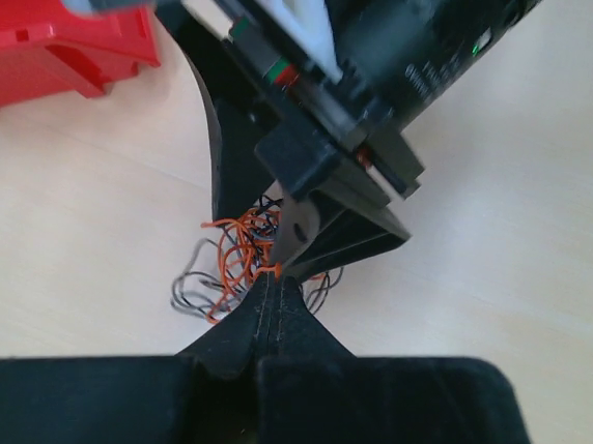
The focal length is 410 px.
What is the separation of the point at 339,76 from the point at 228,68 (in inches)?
2.40

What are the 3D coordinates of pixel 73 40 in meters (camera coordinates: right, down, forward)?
(-0.125, -0.101, 0.227)

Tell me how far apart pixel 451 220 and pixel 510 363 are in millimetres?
102

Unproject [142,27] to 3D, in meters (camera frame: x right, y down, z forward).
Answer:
(-0.099, -0.125, 0.263)

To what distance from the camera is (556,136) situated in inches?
10.82

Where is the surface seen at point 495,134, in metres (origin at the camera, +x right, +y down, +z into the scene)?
(0.135, -0.060, 0.277)

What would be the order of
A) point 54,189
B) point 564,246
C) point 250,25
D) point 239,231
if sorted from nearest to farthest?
point 250,25
point 239,231
point 564,246
point 54,189

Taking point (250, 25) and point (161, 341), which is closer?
point (250, 25)

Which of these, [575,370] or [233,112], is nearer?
[233,112]

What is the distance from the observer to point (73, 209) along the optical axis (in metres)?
0.290

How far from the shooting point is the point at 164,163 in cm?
28.9

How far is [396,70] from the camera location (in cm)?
12.0

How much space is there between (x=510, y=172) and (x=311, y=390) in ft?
0.936

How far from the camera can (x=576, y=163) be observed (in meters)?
0.272

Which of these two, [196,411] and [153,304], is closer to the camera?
[196,411]

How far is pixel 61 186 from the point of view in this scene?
29.2 cm

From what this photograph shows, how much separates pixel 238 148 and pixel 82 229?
0.166 meters

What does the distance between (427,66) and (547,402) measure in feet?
0.807

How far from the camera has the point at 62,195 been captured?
0.955ft

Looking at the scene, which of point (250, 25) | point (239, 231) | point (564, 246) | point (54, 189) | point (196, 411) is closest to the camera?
point (196, 411)

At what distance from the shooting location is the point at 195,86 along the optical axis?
0.293 meters

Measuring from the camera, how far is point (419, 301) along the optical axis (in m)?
0.271
